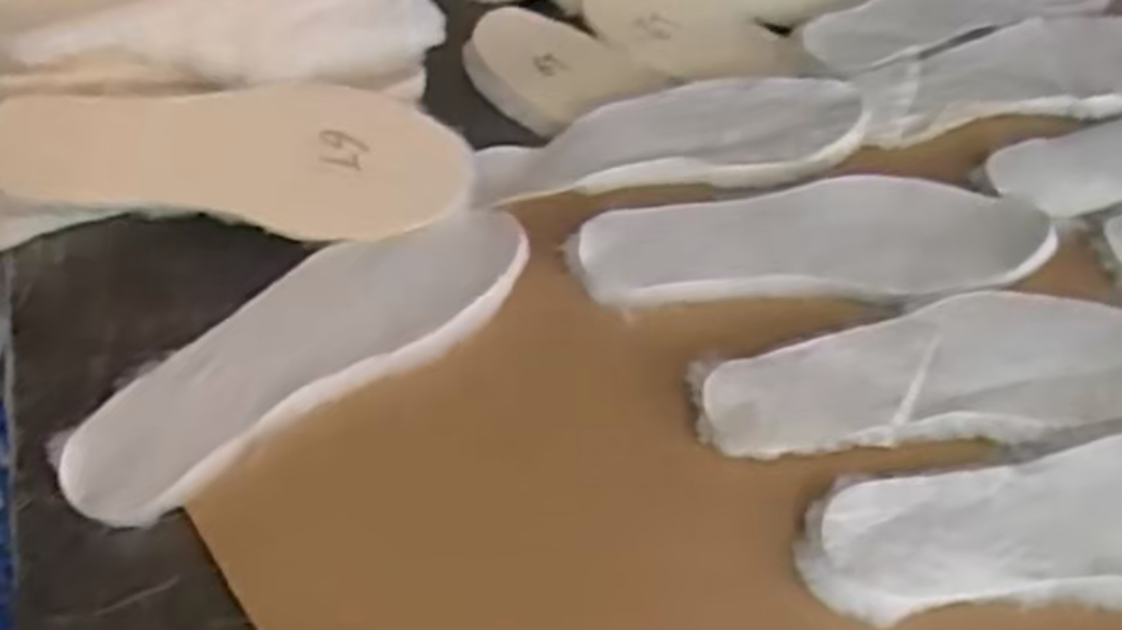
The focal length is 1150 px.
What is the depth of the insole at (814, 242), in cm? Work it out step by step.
Opposite edges: (571, 248), (1057, 233)
Actual size ≈ 29.6 cm
Apparent size = √((1057 - 571)² + (248 - 233)²) = 486 px
Depth = focal length × actual size / apparent size = 1150 × 29.6 / 486 = 70.0 cm
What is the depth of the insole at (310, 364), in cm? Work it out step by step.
Opposite edges: (59, 486), (517, 220)
Actual size ≈ 29.6 cm
Apparent size = √((517 - 59)² + (486 - 220)²) = 530 px
Depth = focal length × actual size / apparent size = 1150 × 29.6 / 530 = 64.2 cm
